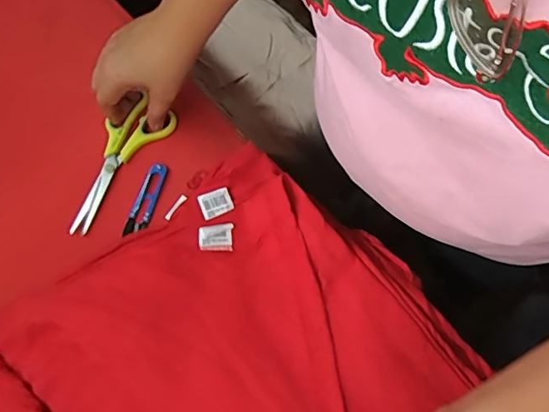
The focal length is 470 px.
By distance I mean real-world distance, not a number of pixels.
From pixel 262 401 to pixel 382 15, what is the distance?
0.344m

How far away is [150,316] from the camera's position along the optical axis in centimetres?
44.8

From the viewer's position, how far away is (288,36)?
839 millimetres

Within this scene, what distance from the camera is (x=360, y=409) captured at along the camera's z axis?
0.428 metres

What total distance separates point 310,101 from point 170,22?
356 mm

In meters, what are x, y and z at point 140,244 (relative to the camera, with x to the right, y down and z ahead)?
(-0.137, 0.040, 0.519)

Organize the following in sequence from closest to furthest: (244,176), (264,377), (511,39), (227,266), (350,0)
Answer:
(511,39) → (350,0) → (264,377) → (227,266) → (244,176)

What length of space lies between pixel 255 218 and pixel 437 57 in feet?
1.015

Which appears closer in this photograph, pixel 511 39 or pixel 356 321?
pixel 511 39

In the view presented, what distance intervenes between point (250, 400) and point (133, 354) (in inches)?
4.41

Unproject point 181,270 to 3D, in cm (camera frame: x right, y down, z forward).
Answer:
(-8.7, 6.3, 47.2)

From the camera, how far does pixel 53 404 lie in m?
0.469

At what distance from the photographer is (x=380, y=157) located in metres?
0.339

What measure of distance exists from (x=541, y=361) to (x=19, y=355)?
0.465 meters

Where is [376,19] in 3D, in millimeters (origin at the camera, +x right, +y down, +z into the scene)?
(51, -94, 231)

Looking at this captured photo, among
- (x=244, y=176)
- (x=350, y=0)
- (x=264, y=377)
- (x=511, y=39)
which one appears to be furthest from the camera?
(x=244, y=176)

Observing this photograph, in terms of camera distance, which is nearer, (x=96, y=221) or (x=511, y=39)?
(x=511, y=39)

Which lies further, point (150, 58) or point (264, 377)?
point (150, 58)

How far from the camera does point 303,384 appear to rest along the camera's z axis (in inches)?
17.15

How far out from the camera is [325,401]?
1.413ft

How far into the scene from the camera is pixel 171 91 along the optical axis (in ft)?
1.755

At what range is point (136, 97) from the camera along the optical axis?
61.0 centimetres

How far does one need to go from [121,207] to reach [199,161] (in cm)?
10.3
